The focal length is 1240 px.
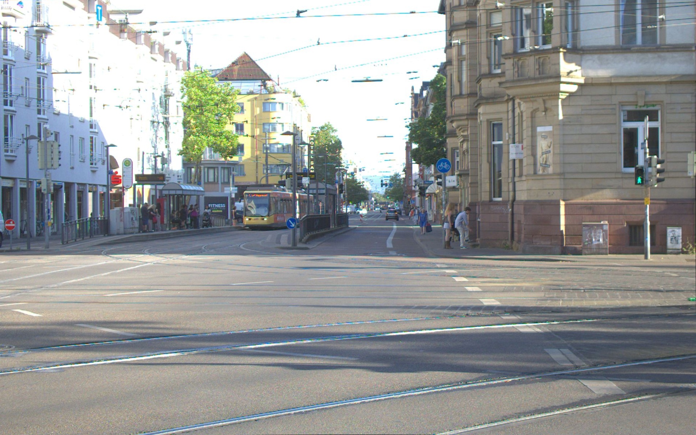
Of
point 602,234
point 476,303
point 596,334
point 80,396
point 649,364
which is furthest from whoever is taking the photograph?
point 602,234

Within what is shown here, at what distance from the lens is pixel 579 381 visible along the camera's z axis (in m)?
10.7

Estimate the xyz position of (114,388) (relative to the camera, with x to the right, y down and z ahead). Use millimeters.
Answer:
(-1888, 1419, 10128)

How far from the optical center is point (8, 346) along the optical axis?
1360cm

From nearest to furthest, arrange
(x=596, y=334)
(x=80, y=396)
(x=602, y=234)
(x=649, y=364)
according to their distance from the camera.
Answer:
1. (x=80, y=396)
2. (x=649, y=364)
3. (x=596, y=334)
4. (x=602, y=234)

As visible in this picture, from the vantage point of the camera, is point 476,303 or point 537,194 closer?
point 476,303

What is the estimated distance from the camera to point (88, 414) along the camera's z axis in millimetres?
9010

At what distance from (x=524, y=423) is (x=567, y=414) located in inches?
18.9

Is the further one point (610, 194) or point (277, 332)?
point (610, 194)

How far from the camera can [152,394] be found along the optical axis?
32.6 ft

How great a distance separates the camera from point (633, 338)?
13.6 meters

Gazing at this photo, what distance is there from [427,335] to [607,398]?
15.4 ft

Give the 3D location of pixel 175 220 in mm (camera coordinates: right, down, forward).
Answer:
(-10263, 443, 74915)

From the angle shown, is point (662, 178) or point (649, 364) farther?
point (662, 178)

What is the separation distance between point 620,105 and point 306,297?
68.2 feet

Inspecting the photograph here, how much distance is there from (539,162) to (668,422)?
104 feet

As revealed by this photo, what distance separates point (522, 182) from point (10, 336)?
3173cm

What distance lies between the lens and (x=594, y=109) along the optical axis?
38.9 m

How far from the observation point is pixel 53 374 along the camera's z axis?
1121cm

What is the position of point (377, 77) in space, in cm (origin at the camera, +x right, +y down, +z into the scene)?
(170, -717, 6630)

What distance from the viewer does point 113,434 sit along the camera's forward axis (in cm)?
827

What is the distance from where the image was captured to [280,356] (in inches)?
486

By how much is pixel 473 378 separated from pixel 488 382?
7.1 inches
